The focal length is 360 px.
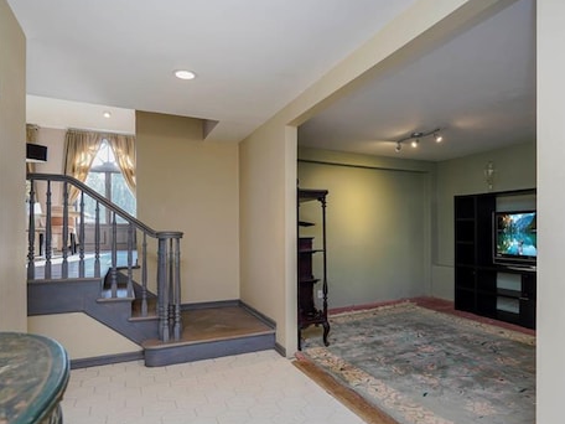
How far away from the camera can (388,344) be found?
149 inches

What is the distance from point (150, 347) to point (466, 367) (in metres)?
2.85

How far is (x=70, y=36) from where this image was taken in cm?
238

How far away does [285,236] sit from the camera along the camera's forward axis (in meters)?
3.51

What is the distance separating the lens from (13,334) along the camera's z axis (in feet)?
3.08

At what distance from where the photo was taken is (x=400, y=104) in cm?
334

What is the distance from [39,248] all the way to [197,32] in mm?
5222

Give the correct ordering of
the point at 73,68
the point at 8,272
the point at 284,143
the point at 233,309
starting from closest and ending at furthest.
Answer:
the point at 8,272, the point at 73,68, the point at 284,143, the point at 233,309

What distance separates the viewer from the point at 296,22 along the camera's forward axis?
211 cm

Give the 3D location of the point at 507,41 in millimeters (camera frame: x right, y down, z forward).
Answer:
(1419, -1070, 2198)

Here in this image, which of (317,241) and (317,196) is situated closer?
(317,196)

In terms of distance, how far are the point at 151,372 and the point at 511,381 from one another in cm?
303

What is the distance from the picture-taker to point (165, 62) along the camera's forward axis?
2661mm

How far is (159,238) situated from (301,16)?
7.83 ft

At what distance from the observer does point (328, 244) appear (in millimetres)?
5334

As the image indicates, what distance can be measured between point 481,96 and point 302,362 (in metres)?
2.88

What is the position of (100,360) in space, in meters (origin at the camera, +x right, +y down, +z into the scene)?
(-1.65, 1.37, 3.45)

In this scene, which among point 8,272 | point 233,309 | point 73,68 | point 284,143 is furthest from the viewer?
point 233,309

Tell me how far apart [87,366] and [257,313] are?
67.9 inches

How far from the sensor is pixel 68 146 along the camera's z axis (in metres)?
7.61

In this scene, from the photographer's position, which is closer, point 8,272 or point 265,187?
point 8,272

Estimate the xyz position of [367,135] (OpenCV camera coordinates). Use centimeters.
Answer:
(106, -94, 444)
